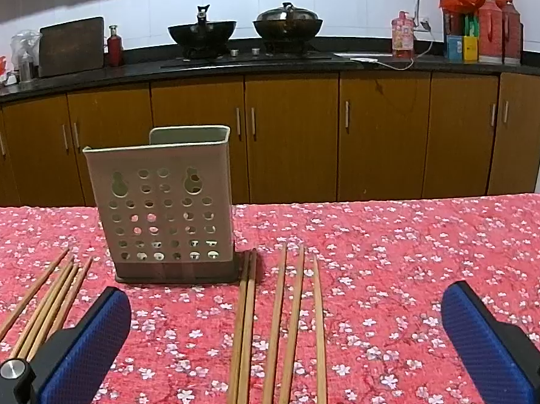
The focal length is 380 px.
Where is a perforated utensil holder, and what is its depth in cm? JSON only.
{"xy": [164, 192], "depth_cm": 32.3}
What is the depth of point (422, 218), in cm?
48.5
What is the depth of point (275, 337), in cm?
28.2
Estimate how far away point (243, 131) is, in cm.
150.7
